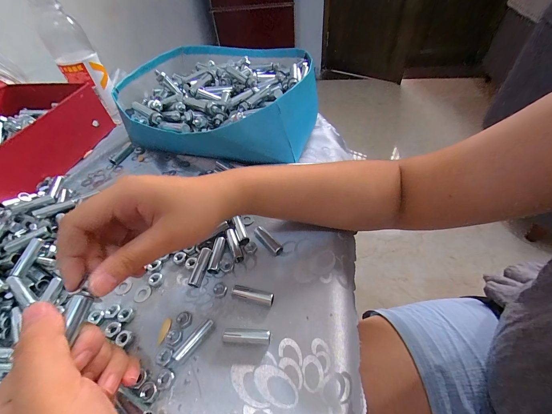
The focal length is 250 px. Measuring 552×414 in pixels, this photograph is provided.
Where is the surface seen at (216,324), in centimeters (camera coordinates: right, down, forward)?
(-5.3, 10.4, 22.4)

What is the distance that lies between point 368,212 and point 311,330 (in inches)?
5.23

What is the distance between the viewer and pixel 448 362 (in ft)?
0.897

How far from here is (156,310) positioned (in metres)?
0.234

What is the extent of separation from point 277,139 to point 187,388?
0.267 m

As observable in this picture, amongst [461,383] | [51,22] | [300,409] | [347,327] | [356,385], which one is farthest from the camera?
[51,22]

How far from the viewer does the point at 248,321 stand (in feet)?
0.739

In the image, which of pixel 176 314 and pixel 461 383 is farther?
pixel 461 383

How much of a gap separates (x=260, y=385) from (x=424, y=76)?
2715 millimetres

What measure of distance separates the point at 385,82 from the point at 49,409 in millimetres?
2470

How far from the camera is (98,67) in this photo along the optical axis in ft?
1.471

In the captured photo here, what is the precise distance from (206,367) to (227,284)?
70mm

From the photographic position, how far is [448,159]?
0.264 meters

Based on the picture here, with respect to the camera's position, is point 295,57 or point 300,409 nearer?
point 300,409

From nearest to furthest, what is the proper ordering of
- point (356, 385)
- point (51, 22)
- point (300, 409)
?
point (300, 409), point (356, 385), point (51, 22)

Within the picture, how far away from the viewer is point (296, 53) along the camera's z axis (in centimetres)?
42.5

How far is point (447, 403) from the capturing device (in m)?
0.255

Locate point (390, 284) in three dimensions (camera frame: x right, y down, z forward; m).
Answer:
(0.465, 0.315, 1.026)

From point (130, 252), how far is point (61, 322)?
0.160ft

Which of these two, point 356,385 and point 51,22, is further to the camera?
point 51,22

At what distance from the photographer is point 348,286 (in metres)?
0.250

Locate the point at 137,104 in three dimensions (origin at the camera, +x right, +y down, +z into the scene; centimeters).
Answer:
(-18.0, -13.3, 32.8)

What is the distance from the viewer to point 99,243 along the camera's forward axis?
182 millimetres
